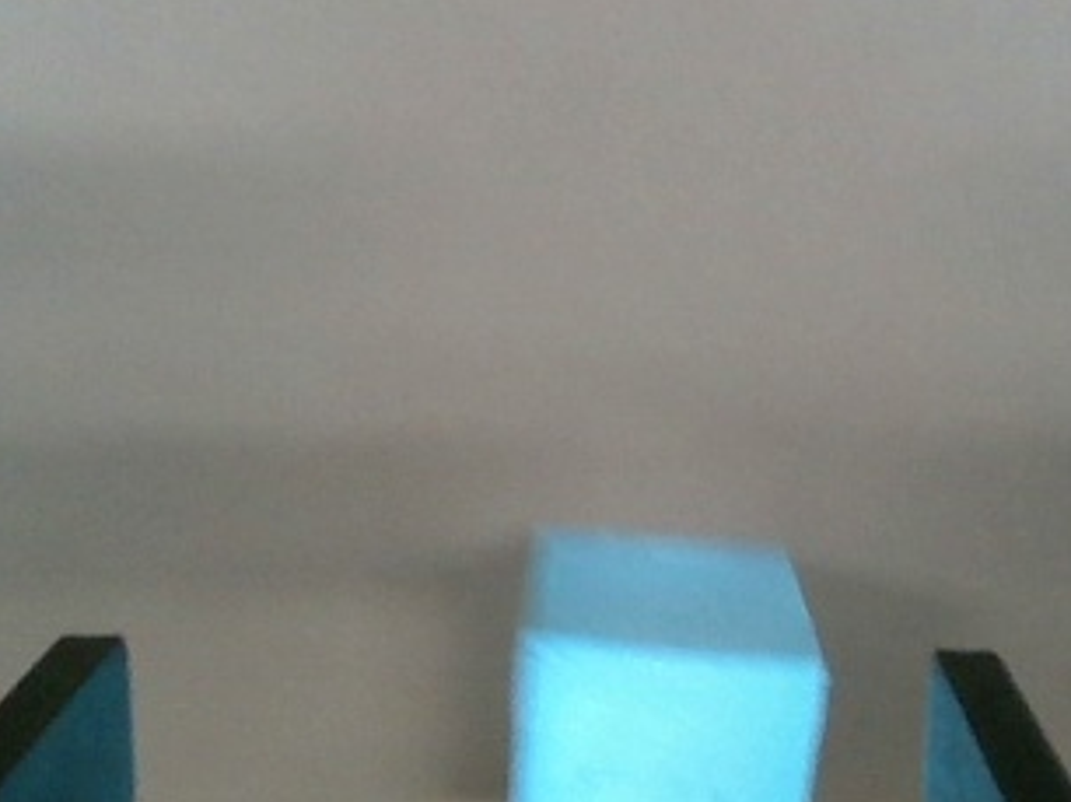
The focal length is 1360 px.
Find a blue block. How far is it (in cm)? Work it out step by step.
Position in the image: (663, 726)
Opposite edges: (512, 713), (823, 742)
Apparent span = √((823 - 512)² + (742 - 713)²) = 312 px
Real span ≈ 6.4 cm
Depth = focal length · real span / apparent span = 1360 · 6.4 / 312 = 27.9 cm
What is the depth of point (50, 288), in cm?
31.9
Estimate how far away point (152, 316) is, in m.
0.320
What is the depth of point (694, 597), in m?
0.305
